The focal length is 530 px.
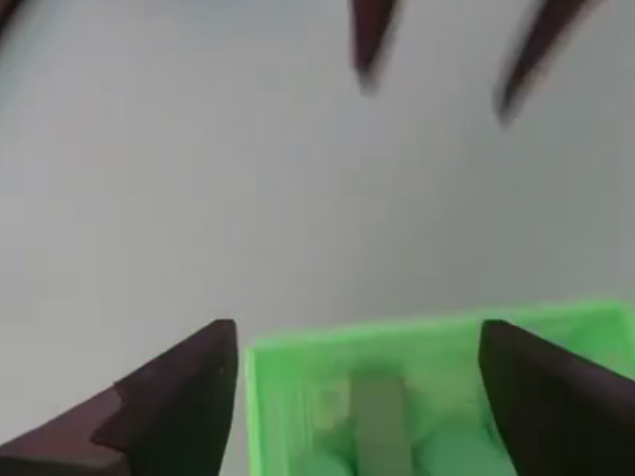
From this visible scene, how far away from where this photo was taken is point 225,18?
0.34m

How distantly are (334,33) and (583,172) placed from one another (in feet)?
0.53

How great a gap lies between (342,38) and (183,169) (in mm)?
123

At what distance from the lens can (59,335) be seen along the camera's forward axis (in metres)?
0.28

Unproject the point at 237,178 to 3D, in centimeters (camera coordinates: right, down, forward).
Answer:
(-4.6, -3.3, 29.9)

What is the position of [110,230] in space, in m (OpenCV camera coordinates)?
(-0.119, -0.004, 0.300)

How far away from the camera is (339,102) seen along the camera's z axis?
0.30 metres

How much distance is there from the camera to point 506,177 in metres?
0.28

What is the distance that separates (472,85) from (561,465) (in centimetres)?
25.4

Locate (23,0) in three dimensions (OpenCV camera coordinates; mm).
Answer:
(-205, -165, 365)

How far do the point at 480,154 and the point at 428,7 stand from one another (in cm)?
10.0

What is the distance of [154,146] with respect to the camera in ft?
1.03

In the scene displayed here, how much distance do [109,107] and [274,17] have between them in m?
0.12

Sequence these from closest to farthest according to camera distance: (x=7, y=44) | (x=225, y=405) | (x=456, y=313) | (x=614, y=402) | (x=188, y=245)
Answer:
(x=614, y=402), (x=225, y=405), (x=456, y=313), (x=188, y=245), (x=7, y=44)

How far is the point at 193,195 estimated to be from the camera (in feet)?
0.98

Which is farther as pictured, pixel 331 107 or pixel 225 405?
pixel 331 107

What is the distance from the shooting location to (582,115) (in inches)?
11.04

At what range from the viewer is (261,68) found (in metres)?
0.32

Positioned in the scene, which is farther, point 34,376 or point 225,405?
point 34,376

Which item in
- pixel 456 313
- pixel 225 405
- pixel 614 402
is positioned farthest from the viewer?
pixel 456 313

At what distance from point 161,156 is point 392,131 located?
0.14m

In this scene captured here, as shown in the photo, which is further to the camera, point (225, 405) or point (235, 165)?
point (235, 165)

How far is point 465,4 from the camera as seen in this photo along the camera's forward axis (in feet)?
1.02
